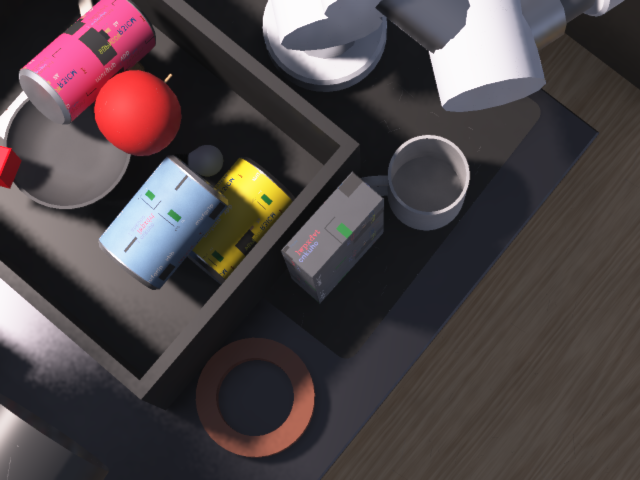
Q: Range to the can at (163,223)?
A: 1.47 metres
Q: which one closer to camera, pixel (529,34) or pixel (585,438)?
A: pixel (529,34)
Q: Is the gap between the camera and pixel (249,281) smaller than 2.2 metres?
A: yes
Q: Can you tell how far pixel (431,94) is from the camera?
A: 1.63 metres
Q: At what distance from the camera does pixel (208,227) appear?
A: 1.50 metres
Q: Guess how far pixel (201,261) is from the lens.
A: 1.53 metres
